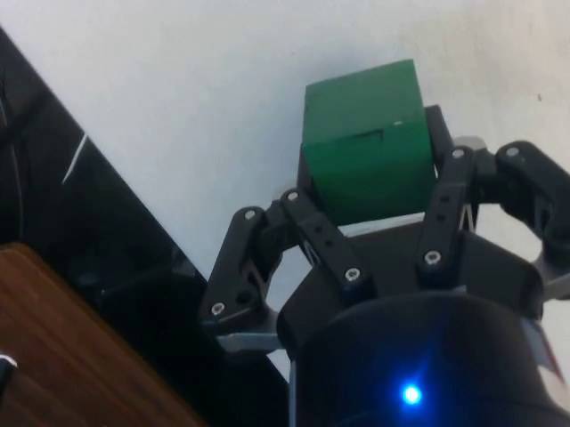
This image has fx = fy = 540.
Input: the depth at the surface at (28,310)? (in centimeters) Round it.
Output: The surface at (28,310) sits about 64 centimeters away.
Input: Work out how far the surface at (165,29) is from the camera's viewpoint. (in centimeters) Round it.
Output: Depth: 33 centimeters.
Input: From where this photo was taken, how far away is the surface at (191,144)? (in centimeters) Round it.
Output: 38 centimeters or so.
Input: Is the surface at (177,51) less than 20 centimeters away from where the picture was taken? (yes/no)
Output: No.
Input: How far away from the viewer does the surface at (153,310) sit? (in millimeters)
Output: It's 1662 millimeters away.
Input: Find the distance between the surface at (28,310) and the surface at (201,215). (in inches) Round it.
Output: It's about 13 inches.
